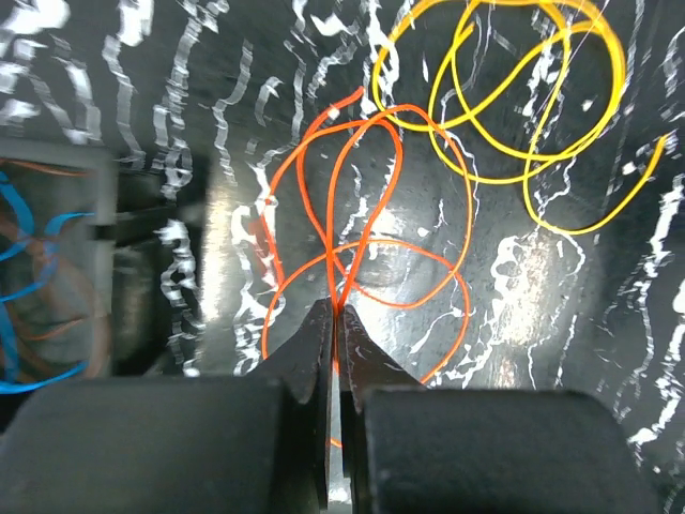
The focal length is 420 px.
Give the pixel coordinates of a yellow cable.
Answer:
(514,102)

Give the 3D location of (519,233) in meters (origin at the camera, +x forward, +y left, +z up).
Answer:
(0.264, -0.111, 0.017)

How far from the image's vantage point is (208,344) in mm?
266

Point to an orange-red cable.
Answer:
(369, 182)

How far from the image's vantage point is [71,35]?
0.760 ft

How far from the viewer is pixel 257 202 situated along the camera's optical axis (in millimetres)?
253

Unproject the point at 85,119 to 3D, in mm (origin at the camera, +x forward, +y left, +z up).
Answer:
(239, 150, 82)

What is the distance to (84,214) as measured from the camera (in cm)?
24.7

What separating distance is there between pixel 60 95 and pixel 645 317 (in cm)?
39.2

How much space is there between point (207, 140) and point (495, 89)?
0.571 ft

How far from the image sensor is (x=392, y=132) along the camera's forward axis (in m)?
0.250

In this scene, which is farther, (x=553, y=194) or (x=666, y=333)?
(x=666, y=333)

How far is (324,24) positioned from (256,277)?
0.507 feet

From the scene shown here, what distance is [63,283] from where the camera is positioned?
0.253m

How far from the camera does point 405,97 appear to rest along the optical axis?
0.247 meters

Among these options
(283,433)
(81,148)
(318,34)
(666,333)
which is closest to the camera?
(283,433)

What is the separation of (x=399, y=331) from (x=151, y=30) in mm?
231

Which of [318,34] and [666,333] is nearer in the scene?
[318,34]

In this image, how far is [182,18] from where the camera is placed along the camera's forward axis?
0.765ft
